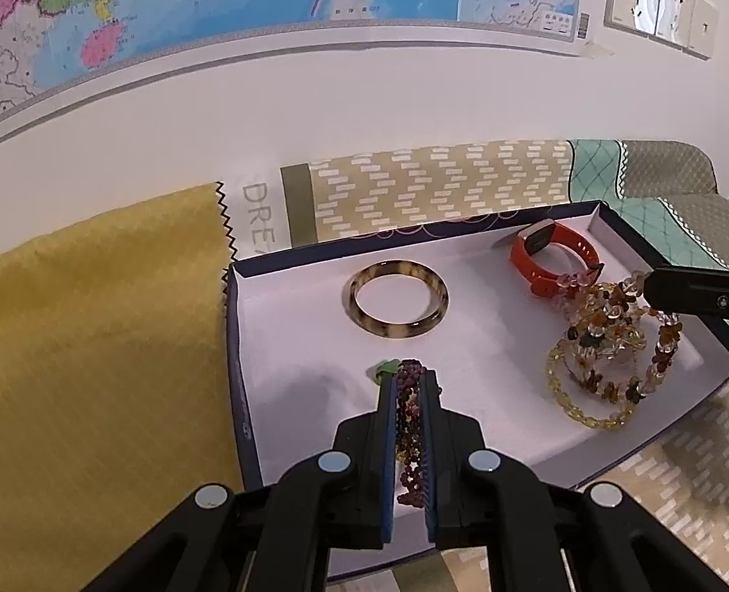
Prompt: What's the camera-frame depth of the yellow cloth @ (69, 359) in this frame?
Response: Roughly 22.1 cm from the viewpoint.

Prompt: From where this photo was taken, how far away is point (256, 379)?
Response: 20.8 cm from the camera.

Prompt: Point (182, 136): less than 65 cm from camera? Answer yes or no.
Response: Yes.

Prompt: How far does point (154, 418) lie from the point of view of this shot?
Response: Maybe 19.2 cm.

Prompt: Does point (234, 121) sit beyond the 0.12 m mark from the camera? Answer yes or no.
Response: Yes.

